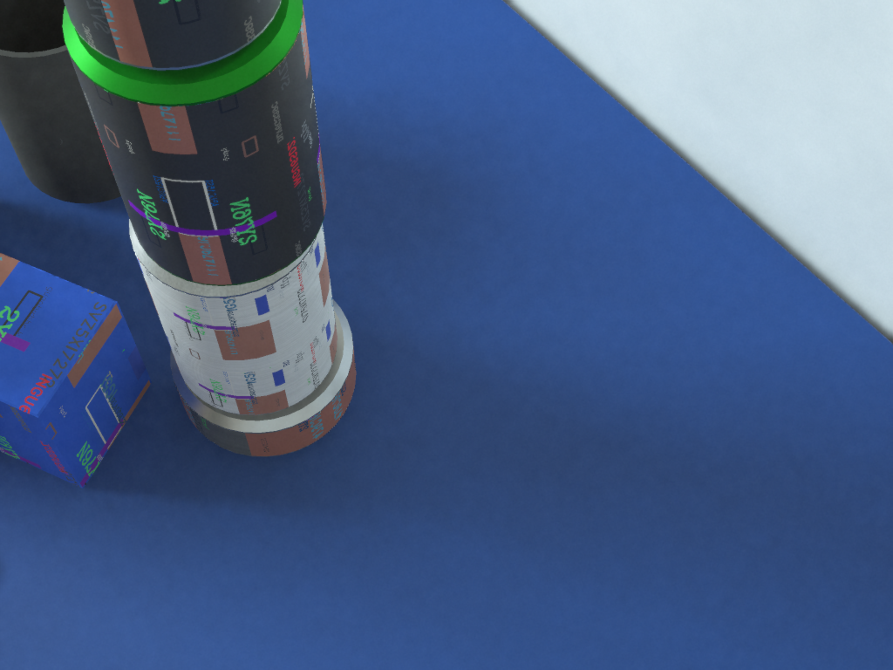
Say the depth of pixel (143, 289). (Unit: inches) Spell it out.
Answer:
Twenty-five inches.
Pixel (81, 140) to the can @ (214, 153), how far, in inches? Spell it out.
Answer:
Ten inches.
I need to know which of pixel (148, 264) and the can @ (214, 153) is farther from the camera.
Answer:
Pixel (148, 264).
What's the depth to pixel (37, 335), in inches? Spell it out.
Answer:
Twenty-one inches.
What's the range from the camera to pixel (377, 395), in inches? Spell it out.
Answer:
Twenty-four inches.
Estimate how far pixel (463, 541) lies from pixel (377, 395) in the physical scene. (Unit: inches) Spell it out.
Answer:
Three inches.
What's the camera's distance to pixel (344, 386), in inches? Spell it out.
Answer:
Twenty-two inches.
